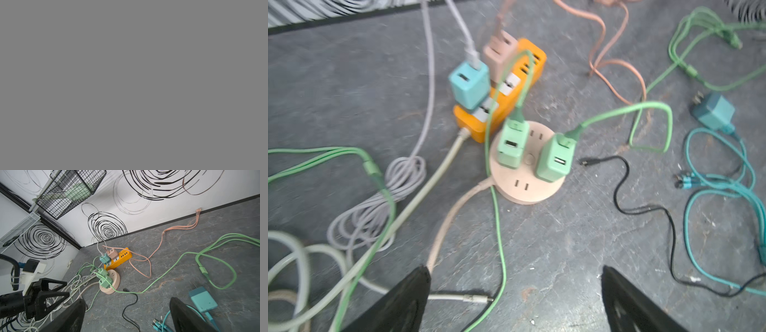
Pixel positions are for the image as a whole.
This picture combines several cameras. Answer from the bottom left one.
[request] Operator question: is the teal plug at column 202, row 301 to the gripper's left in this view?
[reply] nope
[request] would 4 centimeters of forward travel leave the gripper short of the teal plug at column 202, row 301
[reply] yep
